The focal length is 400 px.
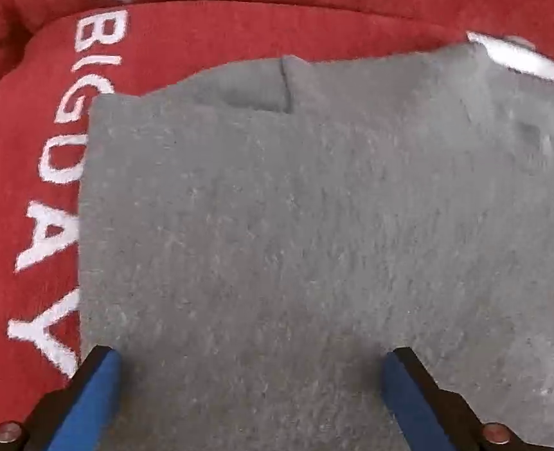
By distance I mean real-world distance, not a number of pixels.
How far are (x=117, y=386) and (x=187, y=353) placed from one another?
0.077ft

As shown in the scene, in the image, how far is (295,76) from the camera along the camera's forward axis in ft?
0.526

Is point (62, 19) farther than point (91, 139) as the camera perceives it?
Yes

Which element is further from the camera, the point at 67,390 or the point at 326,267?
the point at 326,267

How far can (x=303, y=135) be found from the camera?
142 millimetres

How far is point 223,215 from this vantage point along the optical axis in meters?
0.131

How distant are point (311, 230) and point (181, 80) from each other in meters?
0.098

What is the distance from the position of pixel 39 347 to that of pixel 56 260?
34 millimetres

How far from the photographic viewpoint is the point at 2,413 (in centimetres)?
10.6

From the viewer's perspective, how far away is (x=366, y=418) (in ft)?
0.348

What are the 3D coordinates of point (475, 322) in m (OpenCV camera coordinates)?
(0.069, 0.033, 0.123)

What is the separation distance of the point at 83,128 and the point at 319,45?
0.119 metres

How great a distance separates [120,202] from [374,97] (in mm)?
109

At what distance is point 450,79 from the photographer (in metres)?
0.167

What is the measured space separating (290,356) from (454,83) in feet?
0.469

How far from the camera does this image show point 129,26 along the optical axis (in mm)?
185

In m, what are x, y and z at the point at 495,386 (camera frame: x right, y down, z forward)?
(0.075, 0.053, 0.112)

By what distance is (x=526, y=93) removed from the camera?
18.1 cm

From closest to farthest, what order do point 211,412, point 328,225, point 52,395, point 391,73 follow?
point 52,395, point 211,412, point 328,225, point 391,73

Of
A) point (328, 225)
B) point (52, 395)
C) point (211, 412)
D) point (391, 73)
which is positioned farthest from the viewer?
point (391, 73)

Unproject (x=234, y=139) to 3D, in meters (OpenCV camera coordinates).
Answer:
(-0.015, -0.031, 0.141)

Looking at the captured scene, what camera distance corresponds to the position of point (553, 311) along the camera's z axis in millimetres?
125

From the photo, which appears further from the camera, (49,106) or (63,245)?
(49,106)
